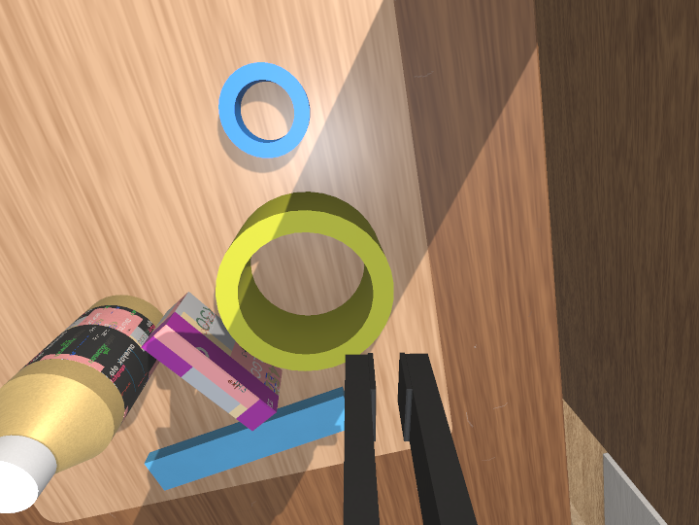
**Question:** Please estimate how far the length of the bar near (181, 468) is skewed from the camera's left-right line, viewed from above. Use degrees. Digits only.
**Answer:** 20

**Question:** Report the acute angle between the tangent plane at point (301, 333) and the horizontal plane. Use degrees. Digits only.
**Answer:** 90

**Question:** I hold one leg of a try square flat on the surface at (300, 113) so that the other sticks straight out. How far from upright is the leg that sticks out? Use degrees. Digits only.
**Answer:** 0

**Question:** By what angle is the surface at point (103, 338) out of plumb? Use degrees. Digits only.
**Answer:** 0

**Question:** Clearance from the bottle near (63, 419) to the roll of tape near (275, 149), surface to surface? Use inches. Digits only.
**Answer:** 5.0

